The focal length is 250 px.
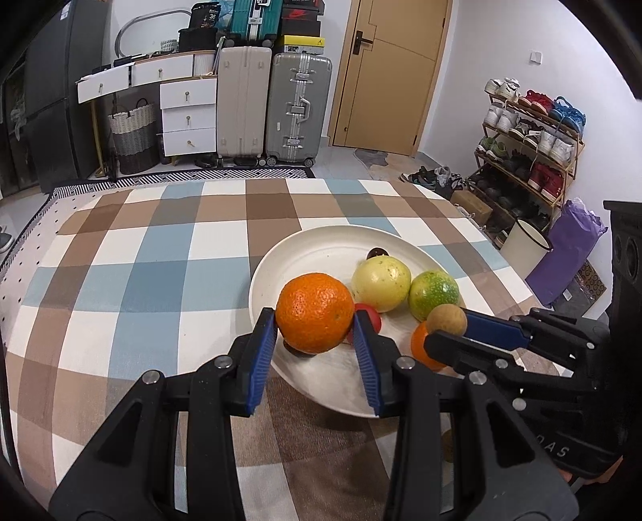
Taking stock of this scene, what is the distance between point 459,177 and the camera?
1681mm

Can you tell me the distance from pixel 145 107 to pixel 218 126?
586 mm

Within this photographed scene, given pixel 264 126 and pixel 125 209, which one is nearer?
pixel 125 209

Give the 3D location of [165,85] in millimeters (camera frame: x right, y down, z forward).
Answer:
(-943, -1055, 1085)

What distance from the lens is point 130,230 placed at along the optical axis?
27.5 centimetres

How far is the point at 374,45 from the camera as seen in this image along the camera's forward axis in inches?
59.80

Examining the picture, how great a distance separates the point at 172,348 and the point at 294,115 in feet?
5.058

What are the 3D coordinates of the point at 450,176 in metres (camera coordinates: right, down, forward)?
(1.102, -0.611, 1.724)

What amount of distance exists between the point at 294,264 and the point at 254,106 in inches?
57.40

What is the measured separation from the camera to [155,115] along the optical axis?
1.294 metres

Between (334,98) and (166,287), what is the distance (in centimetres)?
214.3

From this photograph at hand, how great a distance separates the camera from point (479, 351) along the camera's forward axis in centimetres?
9.1

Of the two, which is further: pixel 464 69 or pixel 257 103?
pixel 464 69

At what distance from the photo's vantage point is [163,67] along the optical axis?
3.263 feet

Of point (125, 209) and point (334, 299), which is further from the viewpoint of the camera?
point (125, 209)

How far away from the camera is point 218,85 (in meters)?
1.194

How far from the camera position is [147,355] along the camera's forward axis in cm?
16.6

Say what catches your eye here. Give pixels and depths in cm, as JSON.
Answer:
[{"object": "large orange", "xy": [315, 313], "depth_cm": 10.9}]
